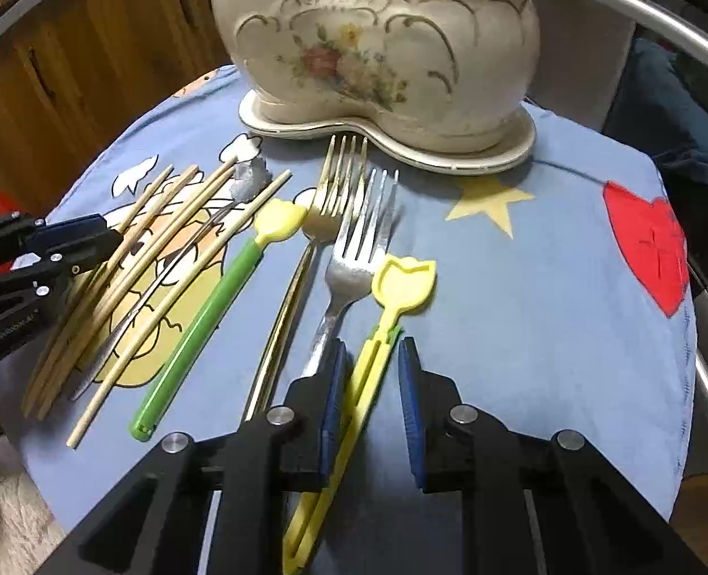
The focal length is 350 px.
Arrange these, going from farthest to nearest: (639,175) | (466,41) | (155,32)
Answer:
(155,32)
(639,175)
(466,41)

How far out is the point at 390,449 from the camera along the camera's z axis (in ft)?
0.36

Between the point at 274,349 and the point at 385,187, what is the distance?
0.10m

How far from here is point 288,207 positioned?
17.2 cm

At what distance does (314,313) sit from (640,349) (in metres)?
0.15

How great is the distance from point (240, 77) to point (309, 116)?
137mm

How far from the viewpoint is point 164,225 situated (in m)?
0.18

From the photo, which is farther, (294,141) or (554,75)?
(554,75)

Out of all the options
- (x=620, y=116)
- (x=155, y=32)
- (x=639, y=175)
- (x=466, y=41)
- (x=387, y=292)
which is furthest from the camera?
(x=155, y=32)

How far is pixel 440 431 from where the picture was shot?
7.3cm

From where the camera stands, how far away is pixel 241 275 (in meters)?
0.15

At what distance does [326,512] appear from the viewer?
0.10 meters

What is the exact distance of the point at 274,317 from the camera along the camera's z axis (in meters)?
0.14

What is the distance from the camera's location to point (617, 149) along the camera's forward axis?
0.574 feet

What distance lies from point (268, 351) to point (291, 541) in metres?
0.07

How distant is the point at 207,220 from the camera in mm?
172

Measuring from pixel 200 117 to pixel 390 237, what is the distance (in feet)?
0.64

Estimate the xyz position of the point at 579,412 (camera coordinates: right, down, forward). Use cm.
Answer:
(8.5, 4.9, 10.5)

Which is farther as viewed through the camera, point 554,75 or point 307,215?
point 554,75

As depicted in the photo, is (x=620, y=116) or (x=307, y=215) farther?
(x=620, y=116)

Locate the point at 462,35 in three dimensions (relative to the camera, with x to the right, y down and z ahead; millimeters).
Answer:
(38, -91, 97)

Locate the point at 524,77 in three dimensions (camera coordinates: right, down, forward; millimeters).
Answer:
(74, -91, 117)

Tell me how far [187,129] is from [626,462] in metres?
0.33
